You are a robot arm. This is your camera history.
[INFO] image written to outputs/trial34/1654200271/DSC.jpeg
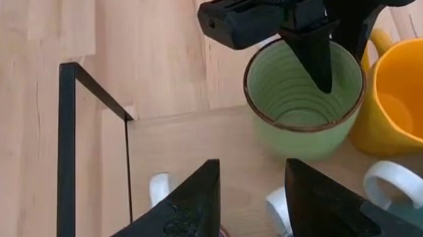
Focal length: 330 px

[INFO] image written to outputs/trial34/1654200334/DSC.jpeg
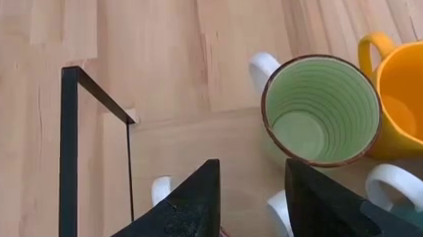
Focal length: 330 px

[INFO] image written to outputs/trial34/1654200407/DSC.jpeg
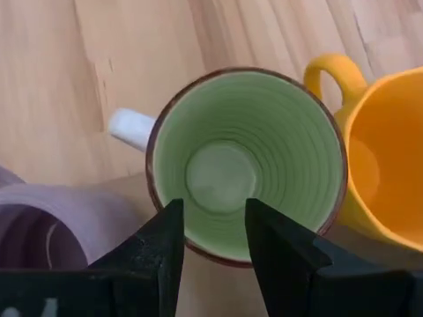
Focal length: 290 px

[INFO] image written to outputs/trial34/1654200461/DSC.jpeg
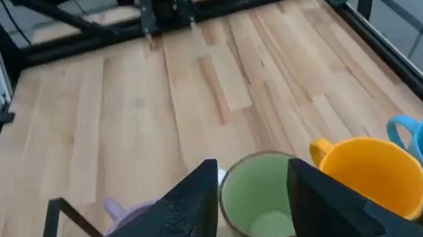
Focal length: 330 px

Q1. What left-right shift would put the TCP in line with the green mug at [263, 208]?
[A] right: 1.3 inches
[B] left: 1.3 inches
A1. [A] right: 1.3 inches

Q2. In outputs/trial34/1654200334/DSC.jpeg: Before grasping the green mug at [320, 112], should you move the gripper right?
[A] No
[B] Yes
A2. [B] Yes

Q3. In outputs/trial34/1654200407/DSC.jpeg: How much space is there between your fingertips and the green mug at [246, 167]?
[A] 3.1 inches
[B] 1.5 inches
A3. [A] 3.1 inches

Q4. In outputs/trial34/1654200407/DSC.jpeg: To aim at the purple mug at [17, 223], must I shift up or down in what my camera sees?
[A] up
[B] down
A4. [B] down

